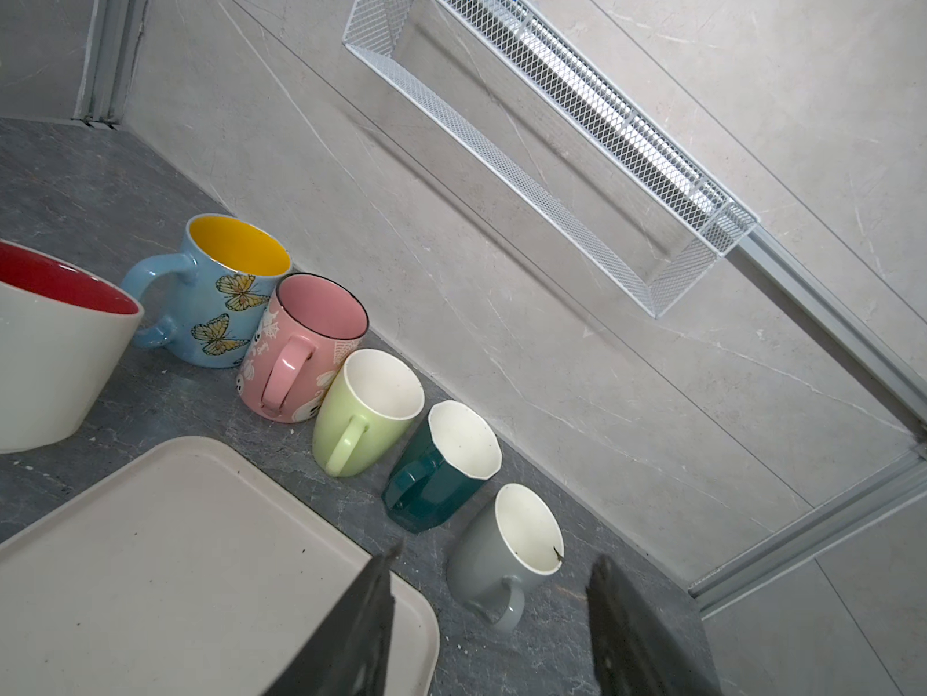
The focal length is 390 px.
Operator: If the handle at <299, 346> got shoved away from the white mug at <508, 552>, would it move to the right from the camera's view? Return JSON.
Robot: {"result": "no"}
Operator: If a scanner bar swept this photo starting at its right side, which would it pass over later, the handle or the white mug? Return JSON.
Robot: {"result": "the handle"}
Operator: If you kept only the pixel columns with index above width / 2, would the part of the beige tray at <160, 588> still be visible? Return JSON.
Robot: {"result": "no"}
